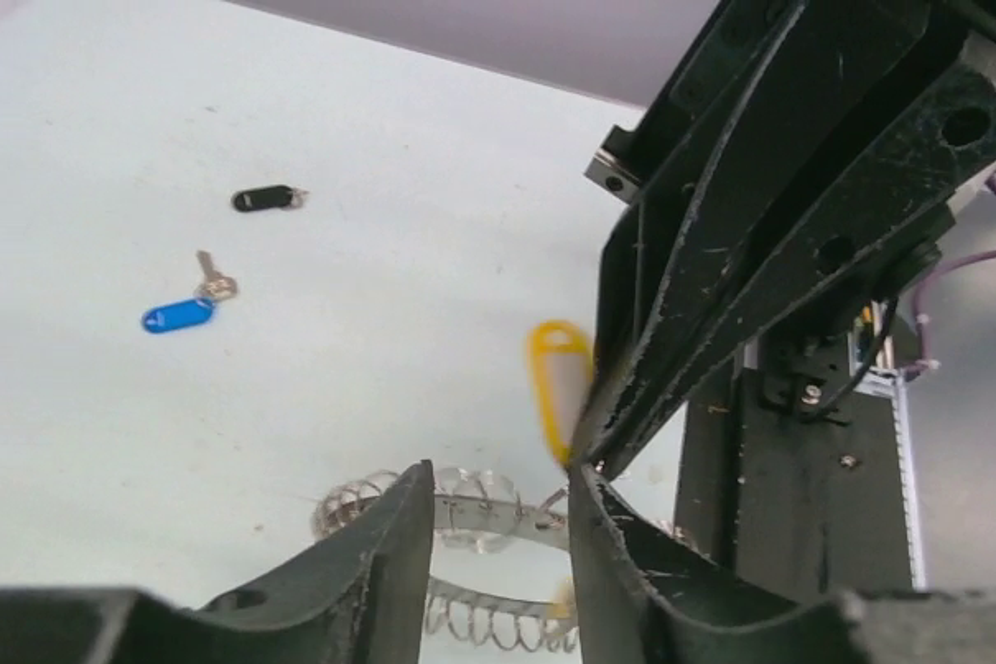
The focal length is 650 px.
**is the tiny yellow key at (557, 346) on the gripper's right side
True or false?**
true

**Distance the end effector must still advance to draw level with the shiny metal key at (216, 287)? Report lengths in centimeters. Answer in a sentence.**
In the gripper's forward direction, the gap from the tips to the shiny metal key at (216, 287) measures 28.4 centimeters.

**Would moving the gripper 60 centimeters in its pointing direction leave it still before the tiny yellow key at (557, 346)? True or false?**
false

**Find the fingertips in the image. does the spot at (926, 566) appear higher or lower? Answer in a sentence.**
In the image, the spot at (926, 566) appears lower than the fingertips.

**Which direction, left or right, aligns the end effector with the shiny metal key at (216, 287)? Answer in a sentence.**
To grasp the shiny metal key at (216, 287), the jaws have to slide left.

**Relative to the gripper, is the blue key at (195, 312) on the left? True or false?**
true

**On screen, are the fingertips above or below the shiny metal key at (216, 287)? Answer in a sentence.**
In the camera image, the fingertips are below the shiny metal key at (216, 287).

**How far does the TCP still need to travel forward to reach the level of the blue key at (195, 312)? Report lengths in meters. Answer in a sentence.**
Looking down the gripper's axis, the fingertips are behind the blue key at (195, 312) by 0.258 meters.

